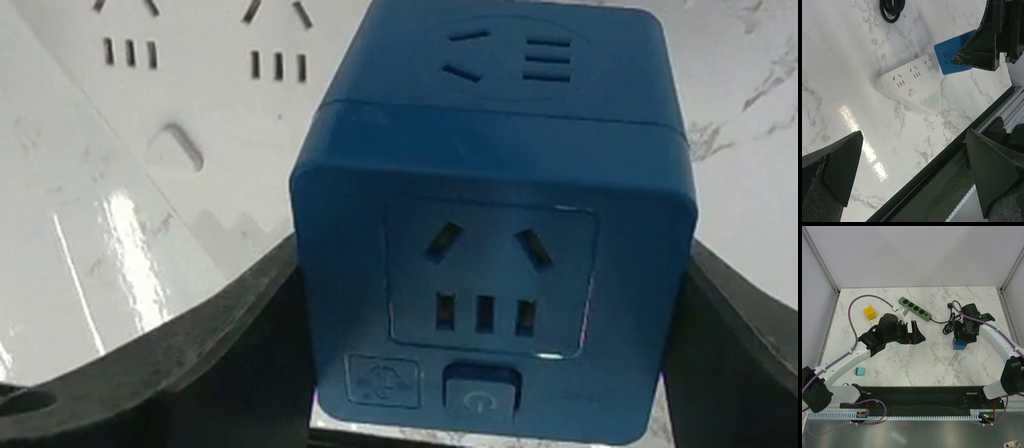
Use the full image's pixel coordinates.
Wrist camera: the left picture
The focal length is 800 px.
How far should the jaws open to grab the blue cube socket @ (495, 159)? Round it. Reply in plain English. Something like 2 inches.
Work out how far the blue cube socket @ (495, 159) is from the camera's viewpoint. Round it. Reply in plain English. The depth is 4 inches.
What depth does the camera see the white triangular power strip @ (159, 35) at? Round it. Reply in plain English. Close to 8 inches.
